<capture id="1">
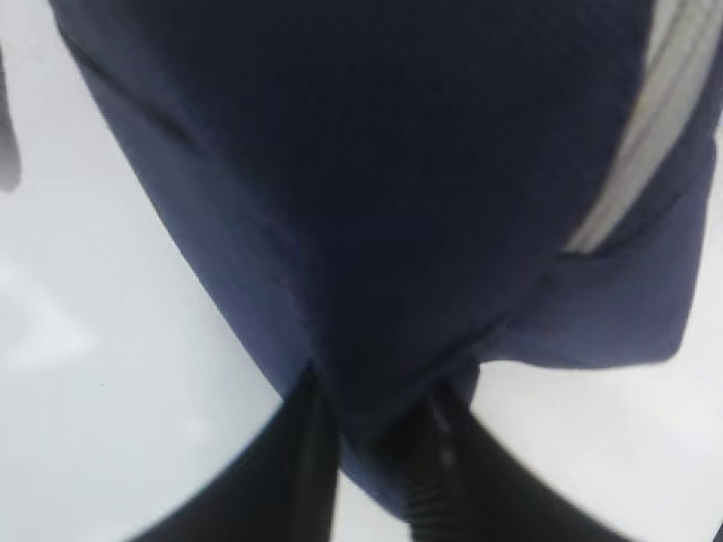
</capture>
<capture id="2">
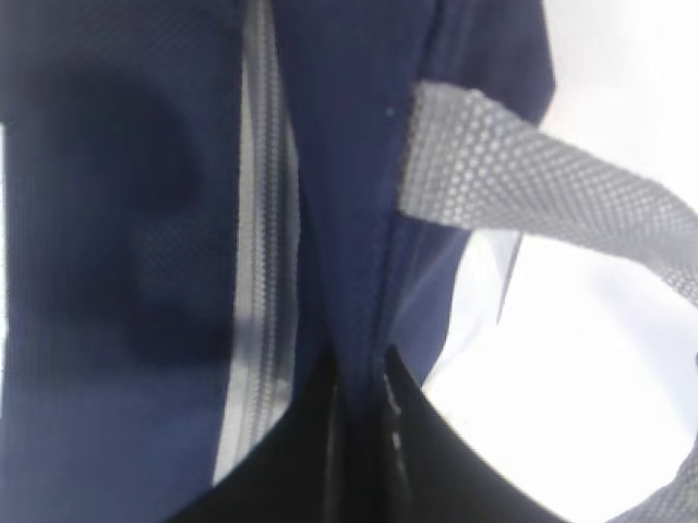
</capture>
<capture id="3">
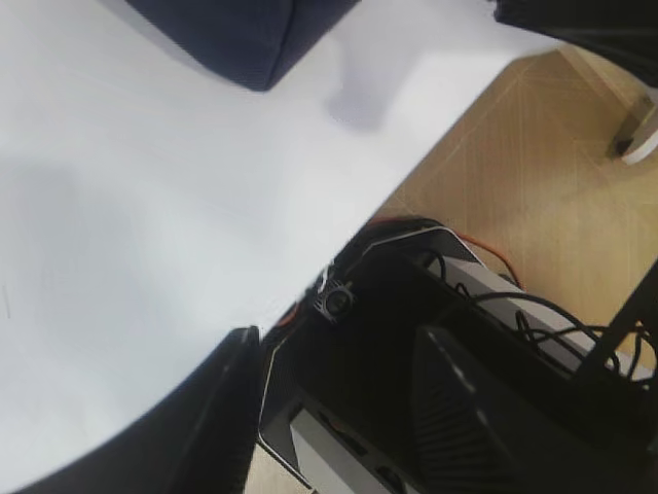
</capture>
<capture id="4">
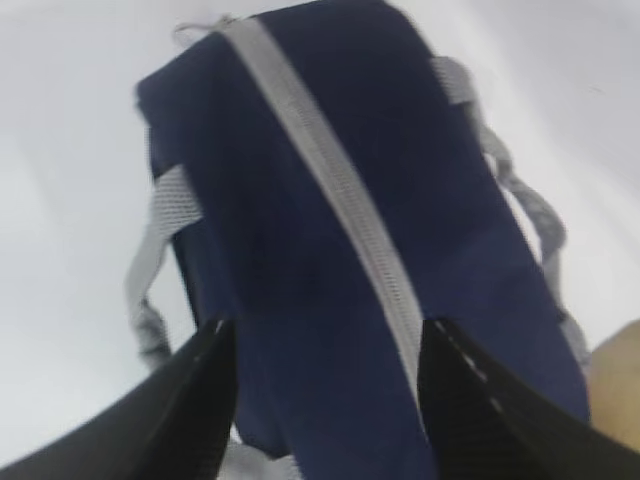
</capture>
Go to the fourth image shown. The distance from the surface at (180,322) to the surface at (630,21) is 465 millimeters.
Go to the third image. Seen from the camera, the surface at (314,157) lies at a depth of 287 millimeters.
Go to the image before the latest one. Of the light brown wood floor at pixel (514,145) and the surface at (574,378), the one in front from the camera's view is the surface at (574,378).
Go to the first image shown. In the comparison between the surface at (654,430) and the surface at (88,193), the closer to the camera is the surface at (654,430).
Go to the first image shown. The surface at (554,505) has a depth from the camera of 69 millimeters.
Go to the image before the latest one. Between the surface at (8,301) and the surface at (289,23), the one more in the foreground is the surface at (289,23).
